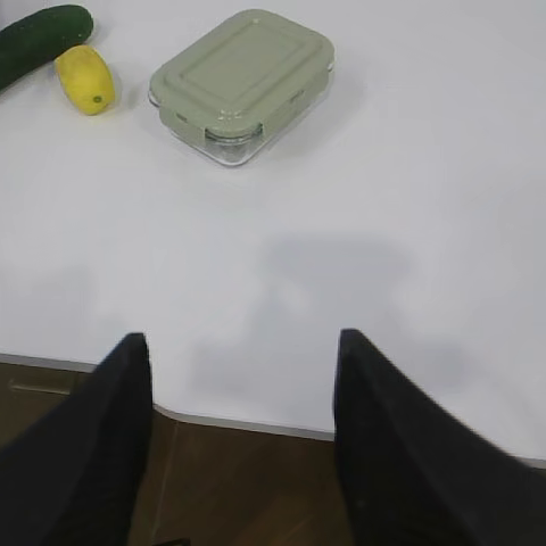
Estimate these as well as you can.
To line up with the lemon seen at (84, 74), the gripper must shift left.
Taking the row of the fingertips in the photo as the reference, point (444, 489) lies below it.
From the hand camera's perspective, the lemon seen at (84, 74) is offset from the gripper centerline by 0.015 m up.
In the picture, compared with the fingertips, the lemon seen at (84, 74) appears higher.
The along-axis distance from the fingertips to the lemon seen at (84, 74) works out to 0.387 m.
